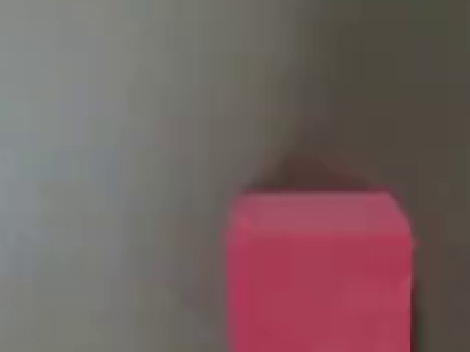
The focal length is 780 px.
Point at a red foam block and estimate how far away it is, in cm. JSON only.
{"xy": [318, 296], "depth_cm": 25.2}
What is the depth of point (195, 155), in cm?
29.8
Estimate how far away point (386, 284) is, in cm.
25.1
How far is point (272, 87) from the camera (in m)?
0.291
